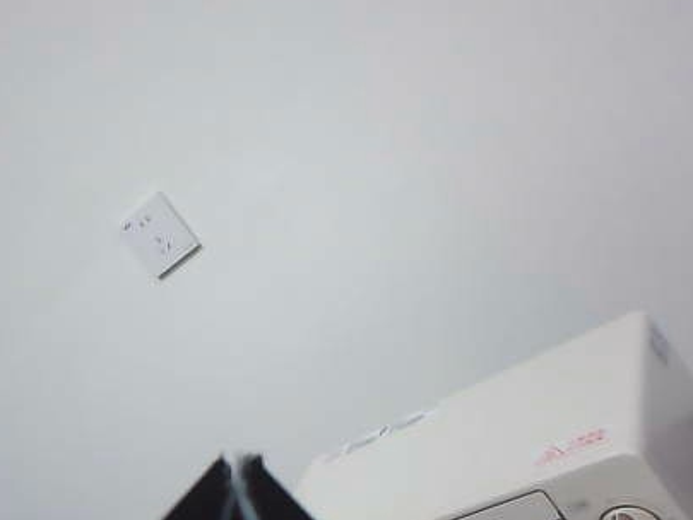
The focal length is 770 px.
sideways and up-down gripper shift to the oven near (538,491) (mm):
188 to the right, 203 down
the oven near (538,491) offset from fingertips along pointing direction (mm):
304
